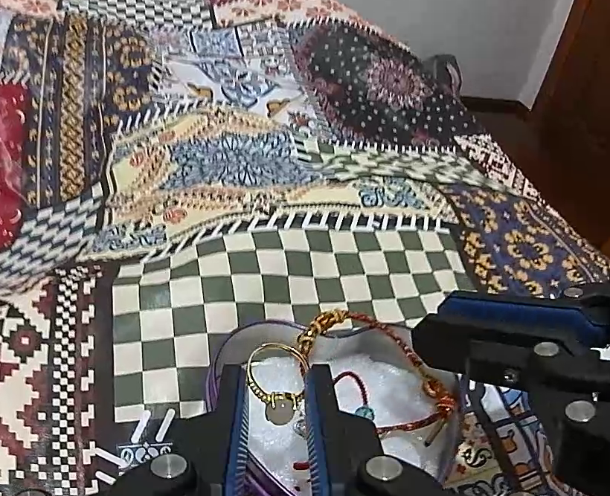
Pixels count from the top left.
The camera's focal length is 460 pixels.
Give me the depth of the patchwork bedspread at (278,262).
~23.2 cm

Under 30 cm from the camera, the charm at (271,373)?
yes

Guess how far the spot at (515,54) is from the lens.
~183.2 cm

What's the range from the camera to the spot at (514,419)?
~20.1 cm

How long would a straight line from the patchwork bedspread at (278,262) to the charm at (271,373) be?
~7.3 cm

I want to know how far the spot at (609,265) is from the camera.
~31.6 cm

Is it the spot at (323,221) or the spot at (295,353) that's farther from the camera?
the spot at (323,221)

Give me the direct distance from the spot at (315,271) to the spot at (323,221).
~3.5 cm

